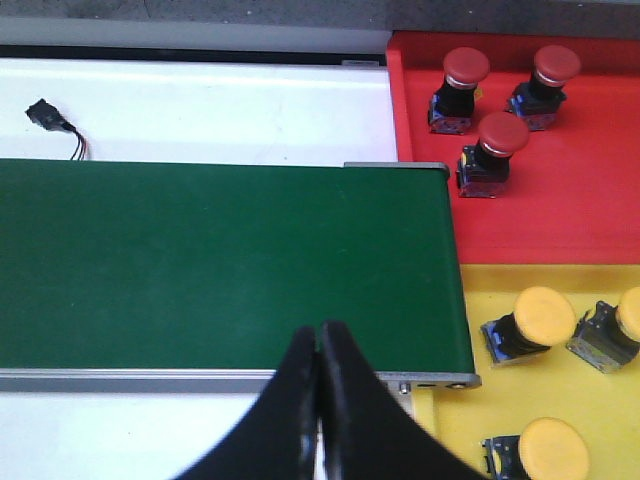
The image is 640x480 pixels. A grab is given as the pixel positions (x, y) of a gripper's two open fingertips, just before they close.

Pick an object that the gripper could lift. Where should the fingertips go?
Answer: [[457, 156], [524, 150]]

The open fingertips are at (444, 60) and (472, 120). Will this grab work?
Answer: Yes

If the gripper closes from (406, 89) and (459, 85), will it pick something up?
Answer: No

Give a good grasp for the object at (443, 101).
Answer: [[424, 88], [491, 89]]

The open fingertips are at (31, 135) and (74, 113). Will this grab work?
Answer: Yes

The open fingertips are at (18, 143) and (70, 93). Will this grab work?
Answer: Yes

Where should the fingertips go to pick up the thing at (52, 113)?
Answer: [[35, 139], [70, 105]]

